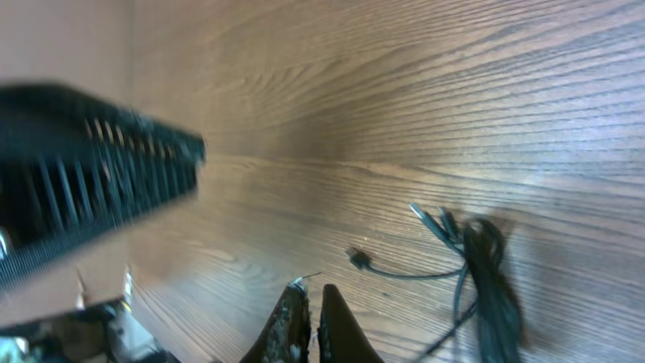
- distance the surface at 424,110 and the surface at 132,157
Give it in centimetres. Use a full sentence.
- The 3D distance between the surface at 424,110 and the surface at 132,157 comes to 26.8 centimeters.
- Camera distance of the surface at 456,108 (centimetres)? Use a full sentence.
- The camera is separated from the surface at 456,108 by 29.8 centimeters.
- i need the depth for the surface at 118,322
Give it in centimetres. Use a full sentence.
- The surface at 118,322 is at a depth of 335.9 centimeters.
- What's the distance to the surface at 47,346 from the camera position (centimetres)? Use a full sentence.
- The photo places the surface at 47,346 at a depth of 306.9 centimeters.
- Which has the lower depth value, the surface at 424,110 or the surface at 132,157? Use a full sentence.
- Of the surface at 424,110 and the surface at 132,157, nearest the camera position is the surface at 132,157.
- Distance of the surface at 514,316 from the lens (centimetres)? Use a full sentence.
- The surface at 514,316 appears at a camera distance of 27.0 centimeters.
